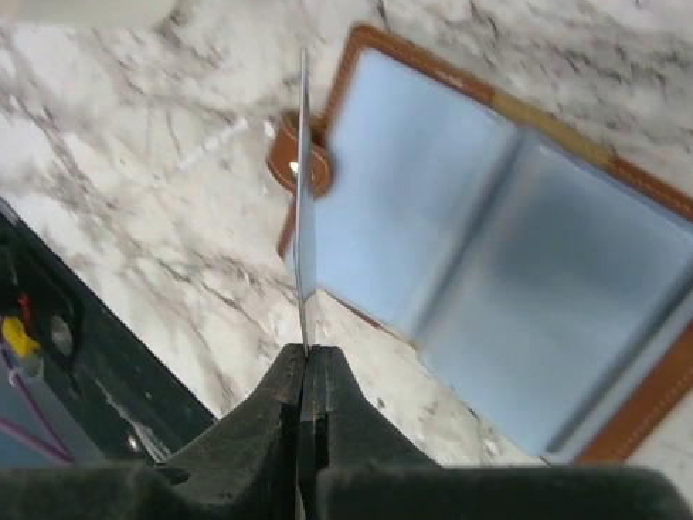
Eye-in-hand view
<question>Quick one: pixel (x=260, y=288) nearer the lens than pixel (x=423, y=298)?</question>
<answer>no</answer>
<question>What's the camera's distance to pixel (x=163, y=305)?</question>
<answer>14.6 in</answer>
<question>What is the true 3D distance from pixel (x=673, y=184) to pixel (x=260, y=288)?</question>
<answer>7.6 in</answer>
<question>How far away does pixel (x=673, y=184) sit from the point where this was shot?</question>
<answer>7.1 in</answer>
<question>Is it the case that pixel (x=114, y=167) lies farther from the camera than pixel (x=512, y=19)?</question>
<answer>yes</answer>
